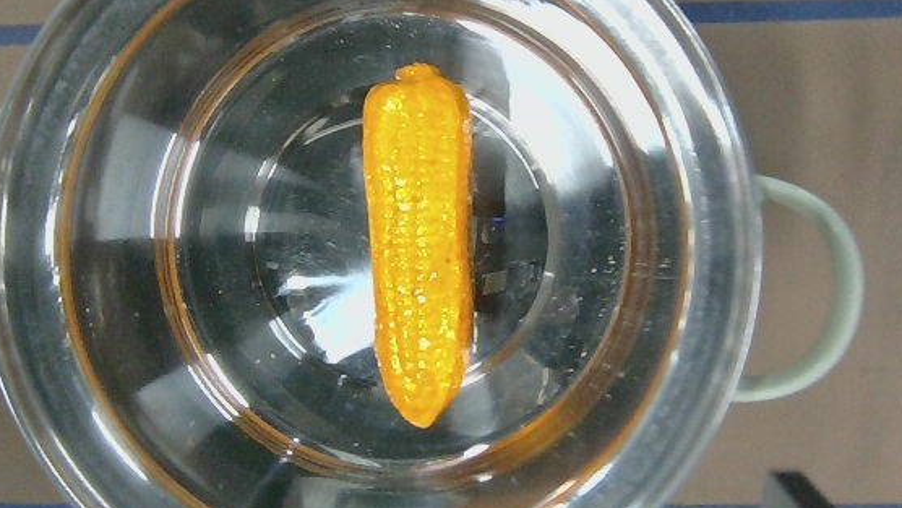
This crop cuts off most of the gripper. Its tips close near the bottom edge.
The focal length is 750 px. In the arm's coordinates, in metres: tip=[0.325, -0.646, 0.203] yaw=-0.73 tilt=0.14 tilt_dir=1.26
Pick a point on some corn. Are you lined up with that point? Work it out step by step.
Corn: pixel (414, 114)
Going straight down, the gripper lands at: (523, 371)
Offset right in the image ≈ -0.037 m
Offset up in the image ≈ 0.101 m
Image right, in the arm's axes = (cos(yaw), sin(yaw)) = (cos(-0.73), sin(-0.73)) = (0.745, -0.667)
Image up, in the arm's axes = (-sin(yaw), cos(yaw)) = (0.667, 0.745)
Move = offset right * image right + offset up * image up = -0.037 * (0.745, -0.667) + 0.101 * (0.667, 0.745) = (0.040, 0.100) m
Goal = tip + move = (0.325, -0.646) + (0.040, 0.100) = (0.365, -0.546) m
Distance to move = sqrt(0.040^2 + 0.100^2) = 0.108 m
Lined up (within 0.02 m)? 0.108 >= 0.02, so no
